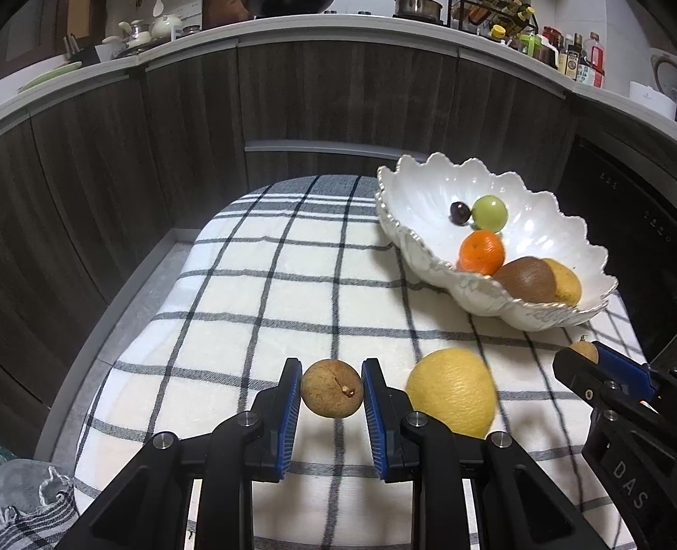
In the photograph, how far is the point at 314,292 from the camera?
0.242 metres

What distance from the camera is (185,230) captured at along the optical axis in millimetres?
1027

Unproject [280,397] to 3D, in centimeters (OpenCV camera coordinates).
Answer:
(-1.9, 3.9, 8.4)

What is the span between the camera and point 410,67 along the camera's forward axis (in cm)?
57.4

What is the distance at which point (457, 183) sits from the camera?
0.356 meters

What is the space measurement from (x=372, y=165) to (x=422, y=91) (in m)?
0.270

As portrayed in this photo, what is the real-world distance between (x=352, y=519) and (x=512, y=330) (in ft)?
0.679

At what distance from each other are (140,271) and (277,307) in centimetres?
93.2

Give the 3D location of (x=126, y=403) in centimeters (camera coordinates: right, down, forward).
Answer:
(-15.4, 9.0, 14.7)

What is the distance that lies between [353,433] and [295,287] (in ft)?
0.444

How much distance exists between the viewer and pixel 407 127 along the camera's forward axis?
0.693 meters

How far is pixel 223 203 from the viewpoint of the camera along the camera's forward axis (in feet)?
3.037

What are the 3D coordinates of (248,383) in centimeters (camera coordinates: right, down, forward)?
(-6.1, 7.3, 17.4)

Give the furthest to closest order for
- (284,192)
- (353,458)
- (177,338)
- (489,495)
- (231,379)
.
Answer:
(284,192) → (177,338) → (231,379) → (353,458) → (489,495)

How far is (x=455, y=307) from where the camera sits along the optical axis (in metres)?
0.239

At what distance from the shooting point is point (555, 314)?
0.518ft

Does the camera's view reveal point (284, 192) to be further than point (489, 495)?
Yes

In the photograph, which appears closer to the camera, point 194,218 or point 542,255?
point 542,255

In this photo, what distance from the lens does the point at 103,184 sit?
60.1 centimetres

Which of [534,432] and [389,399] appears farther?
[534,432]

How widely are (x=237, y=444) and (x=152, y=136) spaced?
3.497 ft

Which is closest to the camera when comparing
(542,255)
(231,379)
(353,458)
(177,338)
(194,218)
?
(353,458)

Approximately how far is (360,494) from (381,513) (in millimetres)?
18
